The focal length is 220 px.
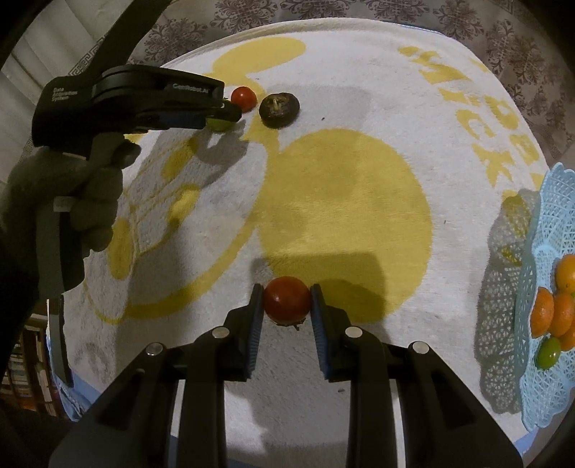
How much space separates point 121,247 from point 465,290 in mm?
326

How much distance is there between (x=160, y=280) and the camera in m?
0.18

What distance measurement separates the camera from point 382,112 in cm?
17.0

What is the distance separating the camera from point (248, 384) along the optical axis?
136 millimetres

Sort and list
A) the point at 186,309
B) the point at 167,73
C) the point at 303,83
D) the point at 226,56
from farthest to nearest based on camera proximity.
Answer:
the point at 226,56, the point at 303,83, the point at 186,309, the point at 167,73

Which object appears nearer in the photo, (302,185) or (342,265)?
(342,265)

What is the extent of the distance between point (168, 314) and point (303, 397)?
0.13 m

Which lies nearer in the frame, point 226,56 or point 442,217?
point 442,217

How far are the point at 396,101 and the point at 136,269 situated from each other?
0.31 metres

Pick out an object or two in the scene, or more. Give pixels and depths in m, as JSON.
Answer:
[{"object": "red tomato", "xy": [286, 298], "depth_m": 0.109}]

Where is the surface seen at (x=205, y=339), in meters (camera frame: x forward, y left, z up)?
(0.073, 0.030, -0.039)

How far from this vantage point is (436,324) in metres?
0.12

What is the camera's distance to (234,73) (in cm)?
24.0

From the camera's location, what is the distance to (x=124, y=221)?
210mm

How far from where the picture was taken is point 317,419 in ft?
0.38

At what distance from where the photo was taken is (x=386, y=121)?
167 millimetres

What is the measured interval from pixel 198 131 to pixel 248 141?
7.7 centimetres

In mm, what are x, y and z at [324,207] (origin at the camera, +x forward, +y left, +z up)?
(161, -29, 21)
